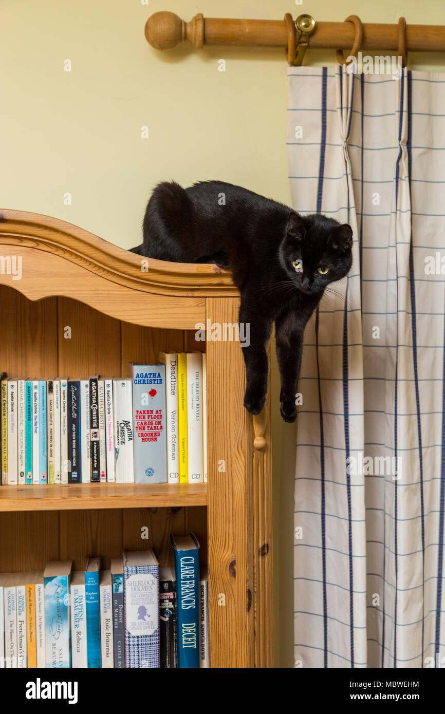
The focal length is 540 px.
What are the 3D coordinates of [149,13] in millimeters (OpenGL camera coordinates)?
(-170, 797, -1257)

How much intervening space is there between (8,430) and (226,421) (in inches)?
17.2

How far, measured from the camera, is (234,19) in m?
1.23

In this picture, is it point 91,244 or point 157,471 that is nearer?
point 91,244

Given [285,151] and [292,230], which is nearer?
[292,230]

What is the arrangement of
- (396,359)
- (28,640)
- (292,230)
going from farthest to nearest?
(396,359)
(28,640)
(292,230)

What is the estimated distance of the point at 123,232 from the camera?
1.26m

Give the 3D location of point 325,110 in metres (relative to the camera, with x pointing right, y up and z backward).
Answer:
(0.23, 0.56, -1.23)

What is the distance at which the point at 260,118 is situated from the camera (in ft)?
4.23

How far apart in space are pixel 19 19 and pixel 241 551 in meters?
1.23

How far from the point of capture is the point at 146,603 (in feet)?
3.35

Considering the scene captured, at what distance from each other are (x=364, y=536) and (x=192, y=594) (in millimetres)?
403

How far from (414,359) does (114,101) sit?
91cm

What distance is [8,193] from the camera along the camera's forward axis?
1.22 metres

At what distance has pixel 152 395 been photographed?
103cm

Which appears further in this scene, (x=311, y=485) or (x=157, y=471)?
(x=311, y=485)

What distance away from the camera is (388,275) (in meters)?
1.26

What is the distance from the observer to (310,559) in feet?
4.14

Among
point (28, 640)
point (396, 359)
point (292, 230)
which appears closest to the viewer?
point (292, 230)

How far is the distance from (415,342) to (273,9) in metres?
0.86

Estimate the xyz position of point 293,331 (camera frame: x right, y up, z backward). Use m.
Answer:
(0.12, 0.04, -0.94)

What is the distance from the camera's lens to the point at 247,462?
0.92 meters

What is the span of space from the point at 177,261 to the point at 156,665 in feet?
2.48
